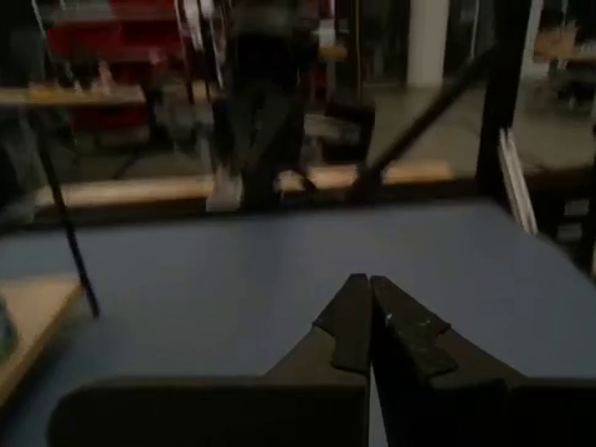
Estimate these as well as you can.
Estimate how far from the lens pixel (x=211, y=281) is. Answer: About 18.0 in from the camera.
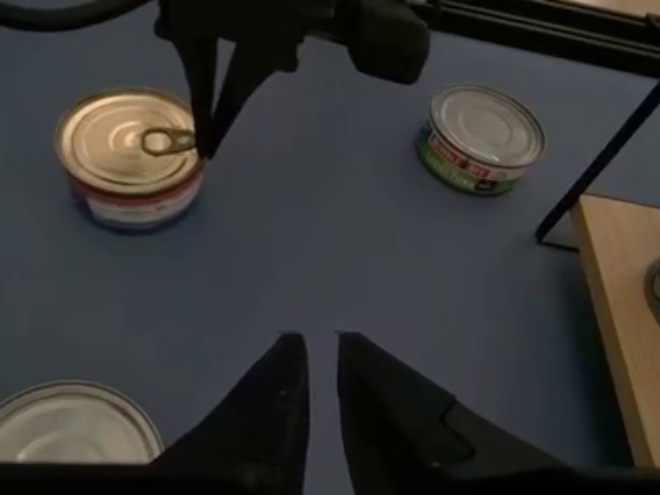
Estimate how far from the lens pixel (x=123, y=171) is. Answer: About 11.4 in from the camera.
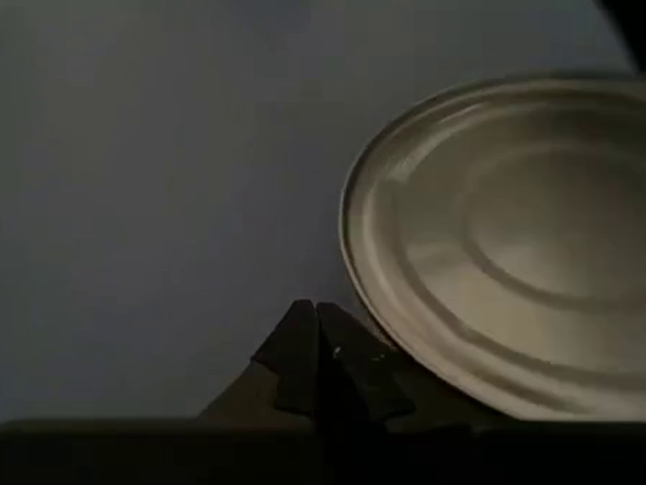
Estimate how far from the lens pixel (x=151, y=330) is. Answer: About 4.4 in from the camera.
